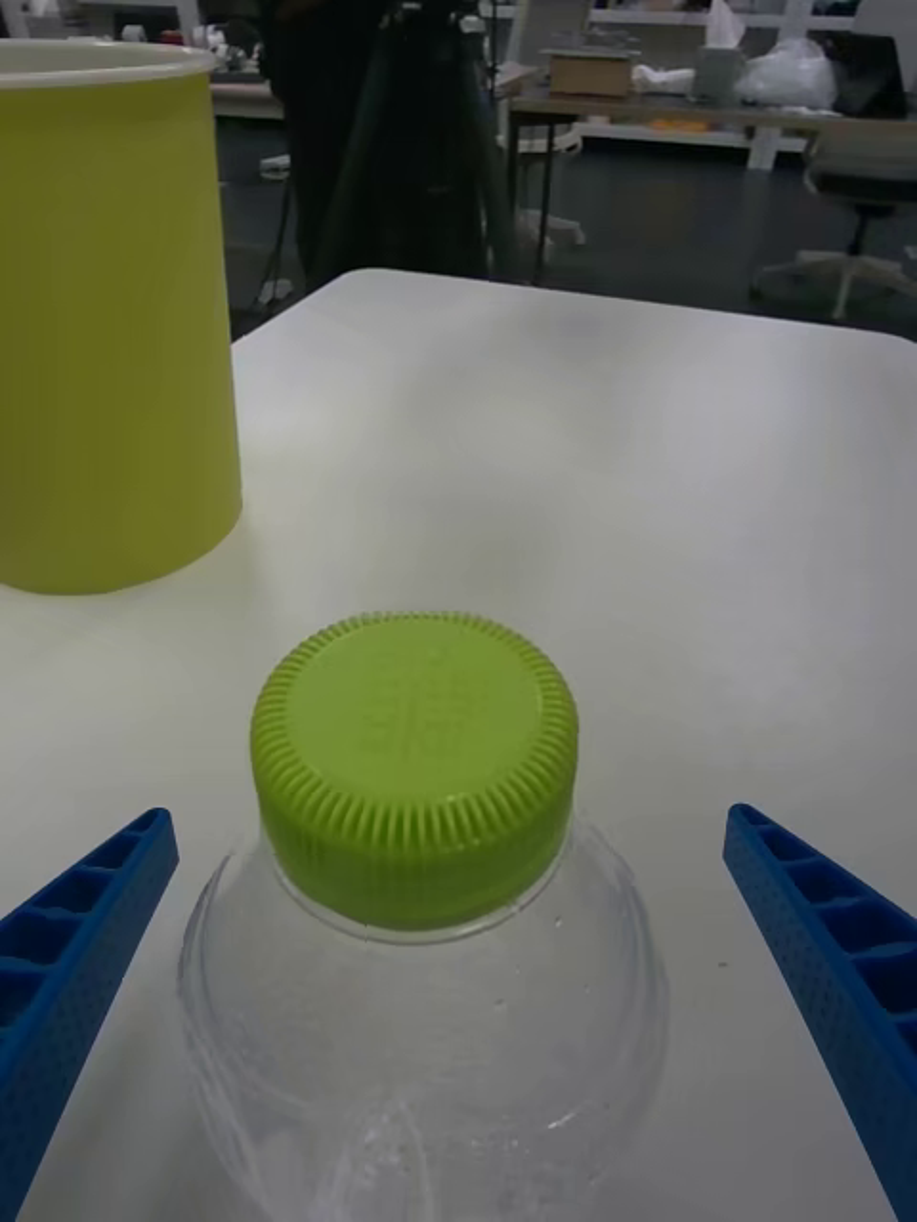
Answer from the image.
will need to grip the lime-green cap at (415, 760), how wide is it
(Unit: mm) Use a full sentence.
The width across the lime-green cap at (415, 760) works out to 29 mm.

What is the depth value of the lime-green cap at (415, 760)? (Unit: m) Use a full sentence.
The lime-green cap at (415, 760) sits 0.065 m from the camera.

